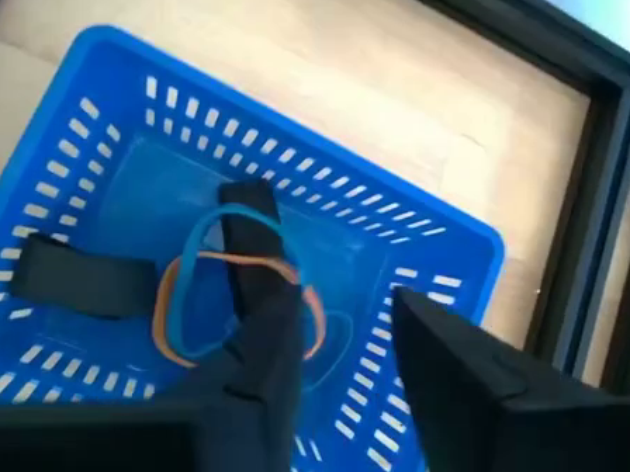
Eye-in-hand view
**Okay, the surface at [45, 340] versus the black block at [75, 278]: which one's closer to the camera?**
the black block at [75, 278]

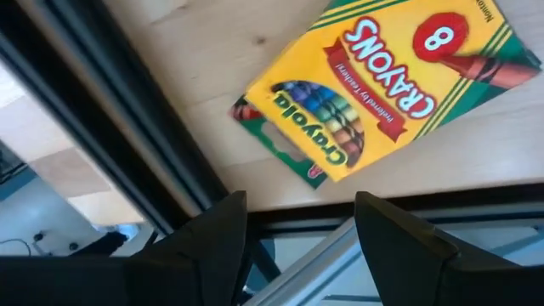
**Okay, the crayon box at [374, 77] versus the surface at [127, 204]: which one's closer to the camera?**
the crayon box at [374, 77]

